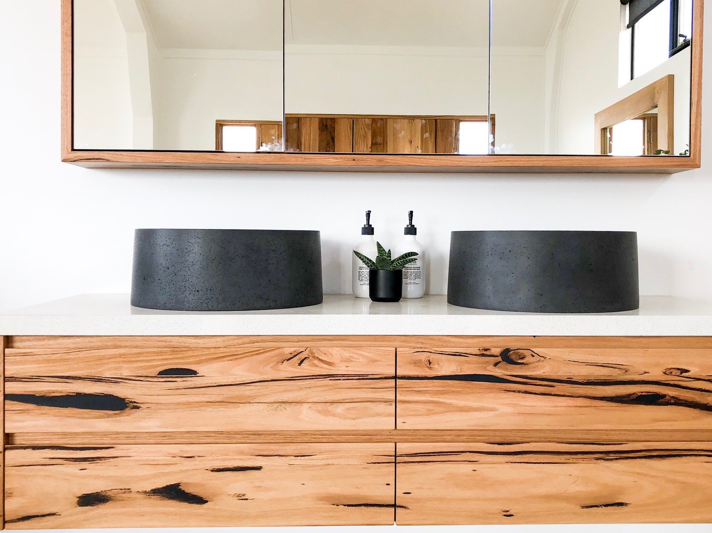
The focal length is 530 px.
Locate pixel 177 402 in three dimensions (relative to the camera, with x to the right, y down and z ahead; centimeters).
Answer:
(-32, 25, 98)

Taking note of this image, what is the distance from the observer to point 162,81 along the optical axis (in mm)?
1265

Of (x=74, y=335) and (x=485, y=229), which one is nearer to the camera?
(x=74, y=335)

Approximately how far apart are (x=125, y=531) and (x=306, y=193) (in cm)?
99

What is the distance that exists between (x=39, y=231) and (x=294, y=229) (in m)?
0.64

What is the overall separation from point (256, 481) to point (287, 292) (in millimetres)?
361

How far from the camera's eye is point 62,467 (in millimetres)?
988

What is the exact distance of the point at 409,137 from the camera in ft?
4.07

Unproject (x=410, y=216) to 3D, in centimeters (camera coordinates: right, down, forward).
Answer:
(13, -12, 128)

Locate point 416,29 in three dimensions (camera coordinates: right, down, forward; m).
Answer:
(0.14, -0.56, 1.24)

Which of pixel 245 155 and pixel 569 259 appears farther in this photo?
pixel 245 155

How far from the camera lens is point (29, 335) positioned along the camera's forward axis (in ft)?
3.22

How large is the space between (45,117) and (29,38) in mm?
193

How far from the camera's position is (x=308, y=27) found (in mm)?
1244

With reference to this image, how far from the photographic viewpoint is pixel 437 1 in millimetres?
1231

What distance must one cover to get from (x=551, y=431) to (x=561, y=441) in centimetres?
3

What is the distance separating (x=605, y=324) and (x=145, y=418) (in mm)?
857

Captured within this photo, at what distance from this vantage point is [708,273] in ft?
4.36

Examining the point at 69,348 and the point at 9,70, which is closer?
the point at 69,348

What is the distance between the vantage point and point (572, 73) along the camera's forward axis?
1.24m

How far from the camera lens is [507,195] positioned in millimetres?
1346
